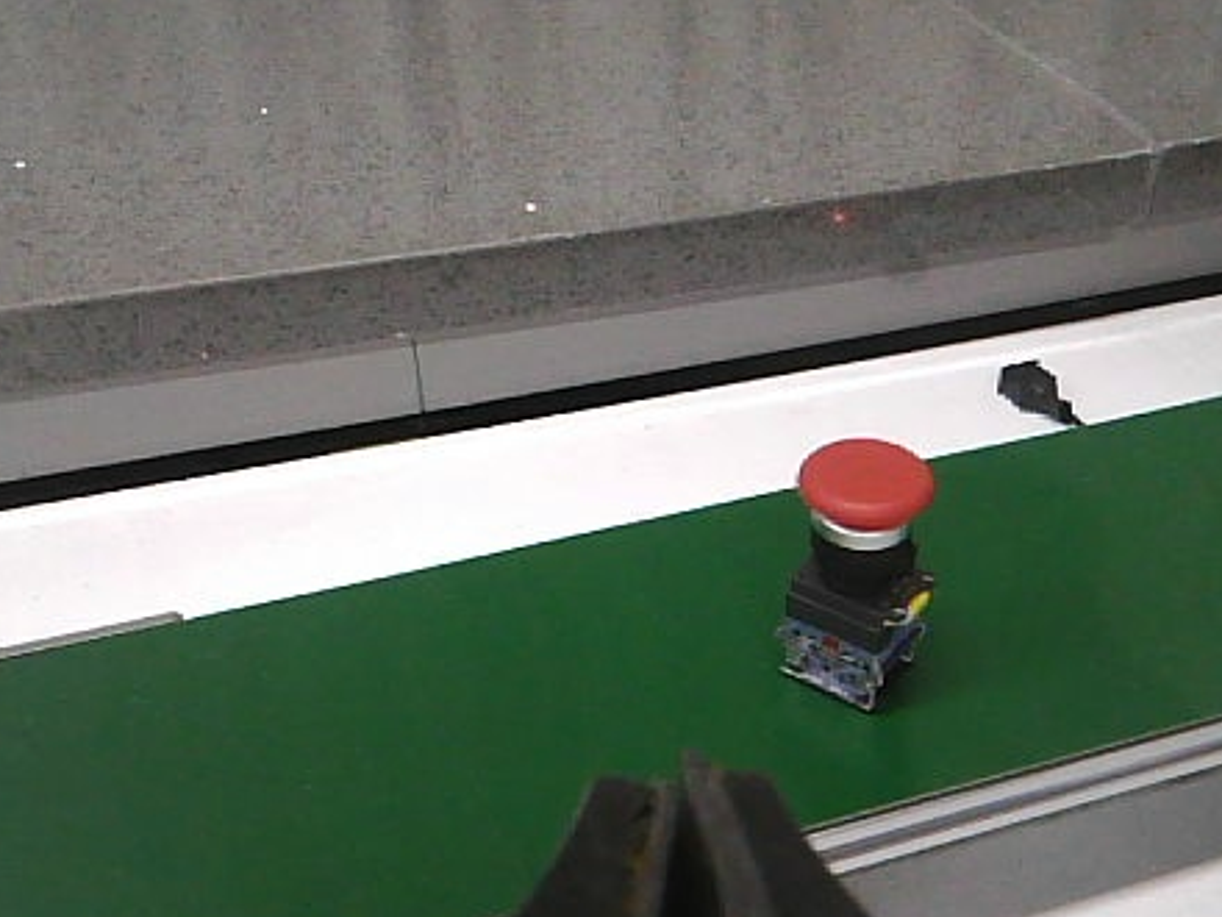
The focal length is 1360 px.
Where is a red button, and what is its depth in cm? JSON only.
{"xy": [862, 482], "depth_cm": 36.7}
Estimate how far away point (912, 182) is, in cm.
64.5
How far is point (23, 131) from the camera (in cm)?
70.3
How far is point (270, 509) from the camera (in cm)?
60.9
